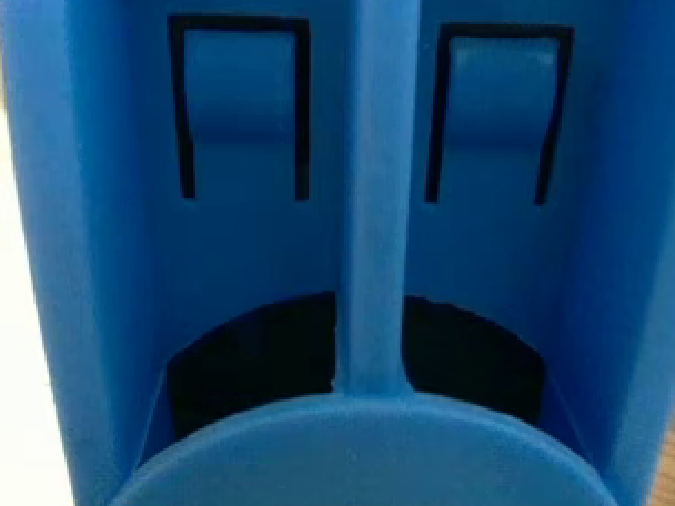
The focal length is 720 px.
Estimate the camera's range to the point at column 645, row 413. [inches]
Around 2.4 in.
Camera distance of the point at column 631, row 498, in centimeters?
Around 6.4 cm.
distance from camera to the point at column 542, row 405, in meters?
Around 0.075 m.
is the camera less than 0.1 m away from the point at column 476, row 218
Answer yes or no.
Yes.
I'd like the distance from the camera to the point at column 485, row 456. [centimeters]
Around 5.9 cm.
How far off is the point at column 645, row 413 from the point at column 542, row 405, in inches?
Around 0.6 in.
